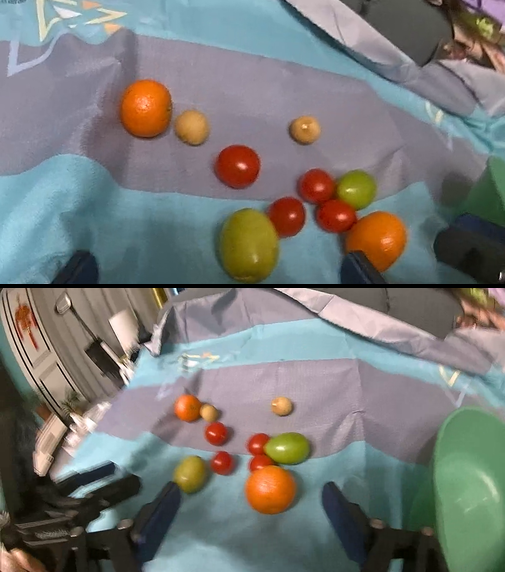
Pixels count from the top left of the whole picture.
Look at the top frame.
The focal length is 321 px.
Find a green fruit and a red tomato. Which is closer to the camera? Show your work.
Green fruit: at (249, 245), depth ~ 16.9 cm
Red tomato: at (287, 216), depth ~ 20.1 cm
Compare the depths: 16.9 < 20.1
Answer: green fruit
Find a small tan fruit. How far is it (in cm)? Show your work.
Location: (192, 127)
Edges: (179, 114), (205, 141)
Span in the image = sqrt((205 - 179)**2 + (141 - 114)**2) = 37 px
Real span ~ 2.8 cm
Depth = focal length * real span / span in the image = 321 * 2.8 / 37 = 24.3 cm
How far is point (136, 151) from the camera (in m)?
0.224
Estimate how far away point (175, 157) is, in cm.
23.4
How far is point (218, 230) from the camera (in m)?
0.204
